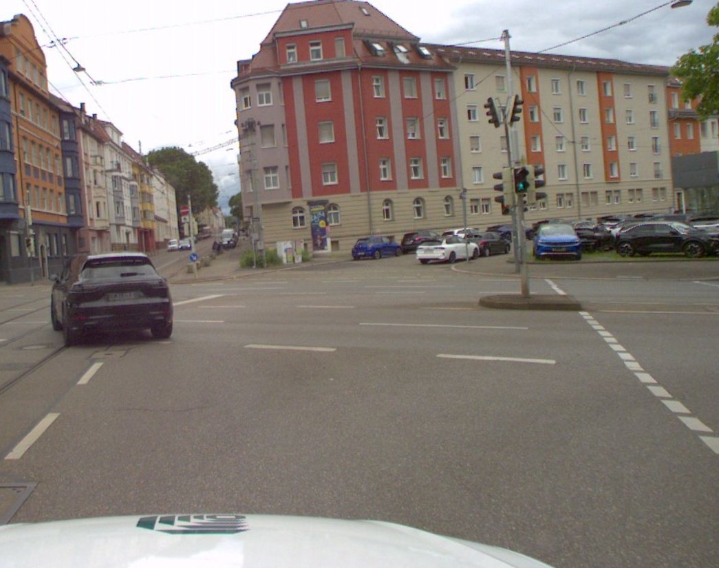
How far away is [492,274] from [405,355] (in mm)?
18860

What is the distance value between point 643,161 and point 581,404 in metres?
76.6

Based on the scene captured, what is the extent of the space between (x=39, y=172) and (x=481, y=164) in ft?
124

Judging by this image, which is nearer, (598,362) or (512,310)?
(598,362)

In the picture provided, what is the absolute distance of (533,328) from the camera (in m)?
12.9

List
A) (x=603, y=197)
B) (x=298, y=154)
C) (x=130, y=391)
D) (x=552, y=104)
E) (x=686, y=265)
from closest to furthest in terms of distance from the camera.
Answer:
(x=130, y=391) < (x=686, y=265) < (x=298, y=154) < (x=552, y=104) < (x=603, y=197)

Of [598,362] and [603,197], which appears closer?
[598,362]

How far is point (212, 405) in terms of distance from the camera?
689 cm

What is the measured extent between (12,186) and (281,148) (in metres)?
21.6

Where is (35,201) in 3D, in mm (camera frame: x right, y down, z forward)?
(-24029, -6012, 45376)

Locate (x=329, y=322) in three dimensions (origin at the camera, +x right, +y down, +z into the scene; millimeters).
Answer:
(-744, 774, 13913)

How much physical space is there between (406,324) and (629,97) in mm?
71134

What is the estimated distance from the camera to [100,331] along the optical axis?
1069cm

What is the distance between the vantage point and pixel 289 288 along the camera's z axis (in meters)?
23.6

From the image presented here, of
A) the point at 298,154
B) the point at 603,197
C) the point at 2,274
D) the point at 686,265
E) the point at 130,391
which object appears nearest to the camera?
the point at 130,391

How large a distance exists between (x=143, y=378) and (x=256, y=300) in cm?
1077

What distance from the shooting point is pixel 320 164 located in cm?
5413

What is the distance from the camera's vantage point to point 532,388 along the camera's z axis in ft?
26.8

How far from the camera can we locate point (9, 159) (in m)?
37.9

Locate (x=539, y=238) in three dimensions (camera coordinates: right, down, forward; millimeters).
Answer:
(7488, -2030, 33010)

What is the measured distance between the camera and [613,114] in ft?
247

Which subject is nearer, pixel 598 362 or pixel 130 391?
pixel 130 391

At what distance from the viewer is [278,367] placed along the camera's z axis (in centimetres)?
909
